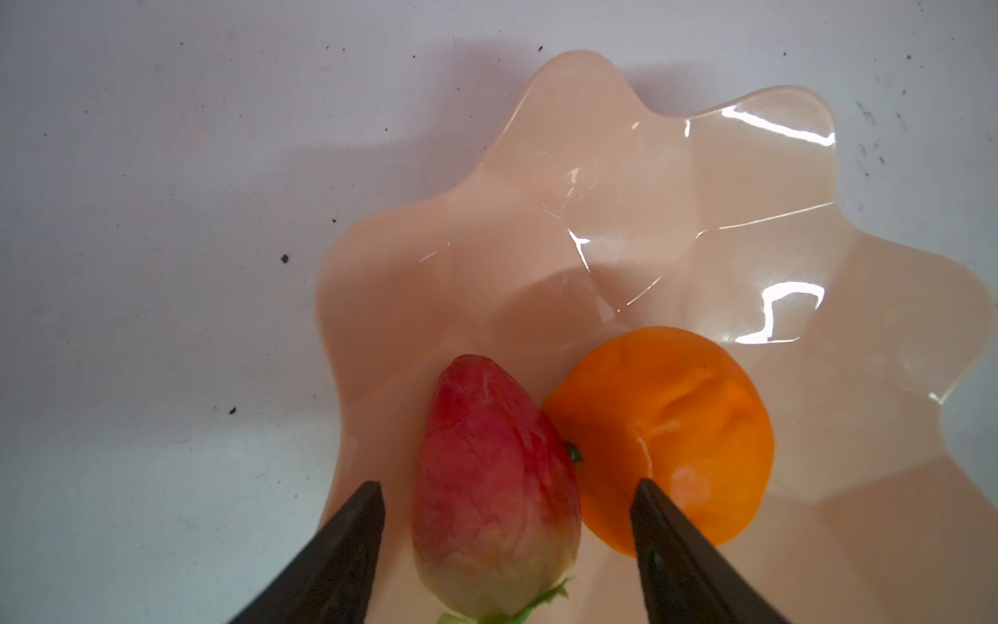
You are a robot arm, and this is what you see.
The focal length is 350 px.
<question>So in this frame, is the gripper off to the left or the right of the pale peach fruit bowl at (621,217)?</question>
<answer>Left</answer>
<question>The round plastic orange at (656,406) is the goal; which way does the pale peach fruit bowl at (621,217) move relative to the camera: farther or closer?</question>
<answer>Closer</answer>
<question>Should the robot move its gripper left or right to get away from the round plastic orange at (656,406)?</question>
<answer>Left</answer>
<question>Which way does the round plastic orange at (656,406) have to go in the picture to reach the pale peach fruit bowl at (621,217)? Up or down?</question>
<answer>Up</answer>
